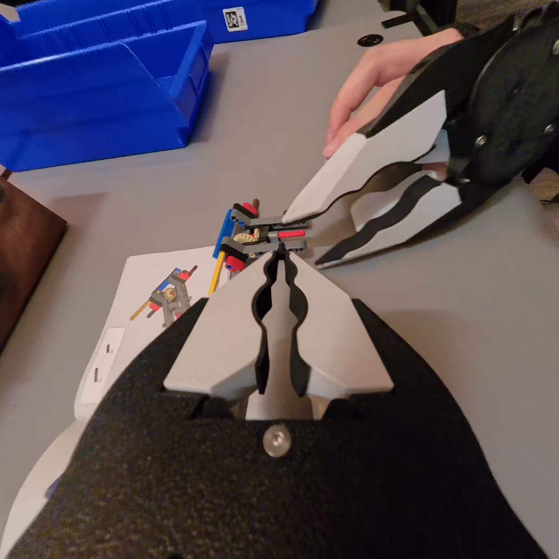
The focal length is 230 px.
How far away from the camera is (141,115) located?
0.252m

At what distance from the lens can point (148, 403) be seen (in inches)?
2.37

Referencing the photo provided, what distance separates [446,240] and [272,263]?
146 millimetres

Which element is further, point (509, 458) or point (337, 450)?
point (509, 458)

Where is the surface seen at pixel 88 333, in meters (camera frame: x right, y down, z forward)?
(-0.159, 0.045, 0.195)

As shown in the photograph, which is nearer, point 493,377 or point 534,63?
point 534,63

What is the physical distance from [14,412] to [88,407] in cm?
6.8

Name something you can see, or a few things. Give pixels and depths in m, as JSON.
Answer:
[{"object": "grey table", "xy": [393, 302], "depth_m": 0.166}, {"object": "white instruction sheet", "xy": [145, 287], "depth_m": 0.206}]

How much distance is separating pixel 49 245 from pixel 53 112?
14.4 cm

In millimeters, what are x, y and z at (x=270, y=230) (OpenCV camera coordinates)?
(-8, -42, 202)

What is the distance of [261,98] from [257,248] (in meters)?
0.252

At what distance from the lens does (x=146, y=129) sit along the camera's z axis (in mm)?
269

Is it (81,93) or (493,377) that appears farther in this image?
(81,93)

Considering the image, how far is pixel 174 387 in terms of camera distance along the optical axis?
0.210ft

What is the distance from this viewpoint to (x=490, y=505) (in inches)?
1.75

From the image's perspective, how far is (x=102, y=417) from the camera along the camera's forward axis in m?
0.058

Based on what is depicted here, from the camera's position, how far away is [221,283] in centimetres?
19.5

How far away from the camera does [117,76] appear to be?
0.713 ft
